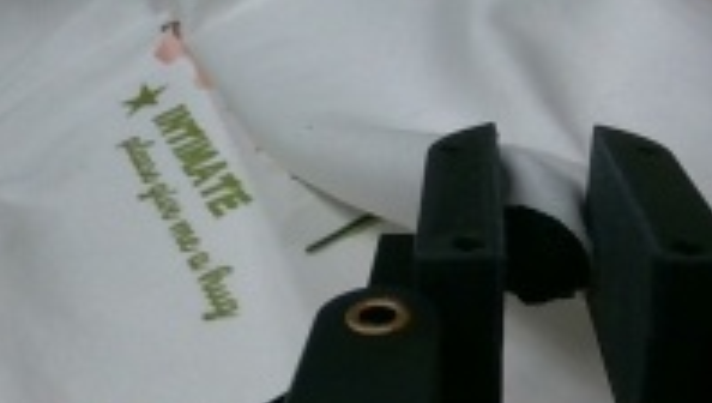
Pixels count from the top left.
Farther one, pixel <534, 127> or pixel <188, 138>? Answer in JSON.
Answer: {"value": "pixel <188, 138>"}
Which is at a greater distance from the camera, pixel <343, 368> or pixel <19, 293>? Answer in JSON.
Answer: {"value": "pixel <19, 293>"}
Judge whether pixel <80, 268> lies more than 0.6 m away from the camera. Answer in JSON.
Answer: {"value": false}
